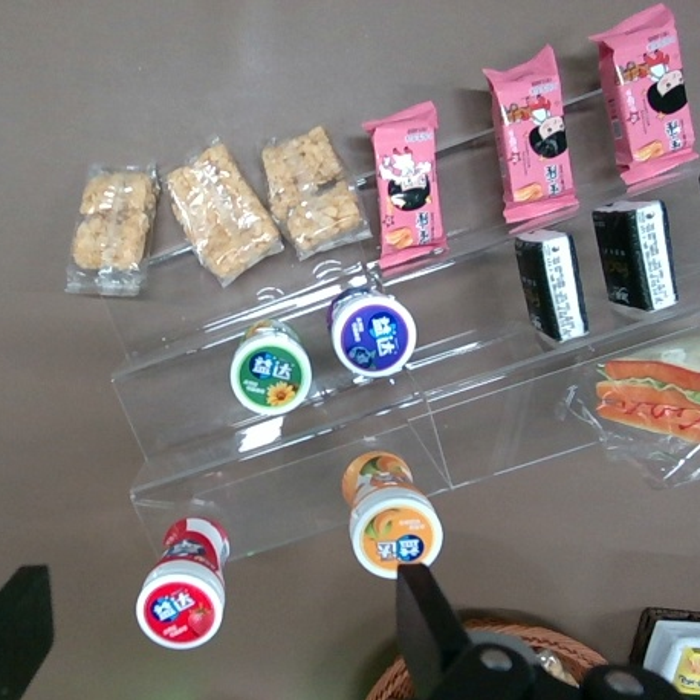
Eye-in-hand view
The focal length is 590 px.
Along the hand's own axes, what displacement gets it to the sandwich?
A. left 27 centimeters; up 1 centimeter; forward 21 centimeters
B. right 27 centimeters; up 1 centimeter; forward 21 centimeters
B

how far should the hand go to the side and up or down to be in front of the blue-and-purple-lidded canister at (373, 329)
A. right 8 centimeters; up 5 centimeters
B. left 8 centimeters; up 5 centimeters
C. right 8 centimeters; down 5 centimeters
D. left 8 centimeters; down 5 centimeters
A

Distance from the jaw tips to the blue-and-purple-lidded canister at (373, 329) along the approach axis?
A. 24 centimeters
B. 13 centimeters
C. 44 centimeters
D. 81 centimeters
A

